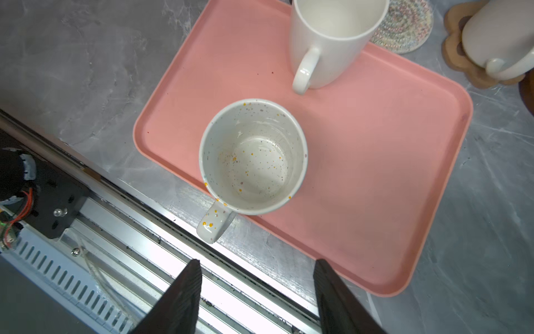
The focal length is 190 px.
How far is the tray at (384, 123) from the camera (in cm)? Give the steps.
True size ≈ 38.2 cm
Edges: (181, 48), (438, 203)
Size in pixels = √((438 − 181)² + (203 − 48)²) = 300 px
Depth = focal length × true size ÷ size in pixels = 190 × 38.2 ÷ 300 = 24.2 cm
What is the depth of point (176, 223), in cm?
25.4
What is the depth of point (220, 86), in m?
0.263
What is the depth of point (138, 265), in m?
0.238
